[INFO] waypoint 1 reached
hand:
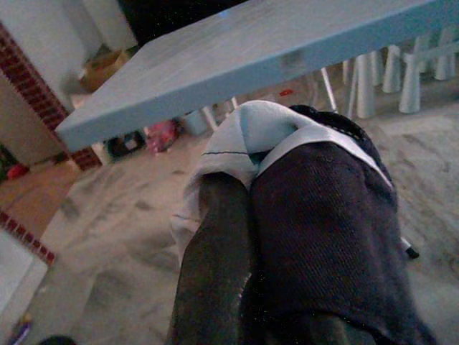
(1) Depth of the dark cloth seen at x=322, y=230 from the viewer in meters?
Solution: 0.060
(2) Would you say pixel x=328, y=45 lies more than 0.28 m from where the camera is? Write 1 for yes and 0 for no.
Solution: 1
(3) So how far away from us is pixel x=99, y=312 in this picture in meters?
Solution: 1.009
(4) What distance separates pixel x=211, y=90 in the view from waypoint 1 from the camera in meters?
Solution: 0.396
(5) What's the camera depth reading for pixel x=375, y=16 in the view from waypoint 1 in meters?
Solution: 0.353
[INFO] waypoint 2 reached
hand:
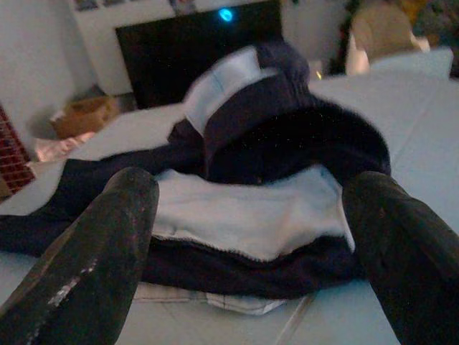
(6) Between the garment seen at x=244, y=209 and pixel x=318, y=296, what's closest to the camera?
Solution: pixel x=318, y=296
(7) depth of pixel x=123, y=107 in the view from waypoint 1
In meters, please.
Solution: 0.423
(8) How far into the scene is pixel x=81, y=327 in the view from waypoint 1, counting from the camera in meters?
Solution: 0.986
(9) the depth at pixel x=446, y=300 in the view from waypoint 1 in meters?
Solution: 0.735
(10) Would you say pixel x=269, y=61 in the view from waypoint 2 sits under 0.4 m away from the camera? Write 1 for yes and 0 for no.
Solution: 1
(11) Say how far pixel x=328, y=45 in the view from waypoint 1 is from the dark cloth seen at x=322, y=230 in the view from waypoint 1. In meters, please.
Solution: 0.360
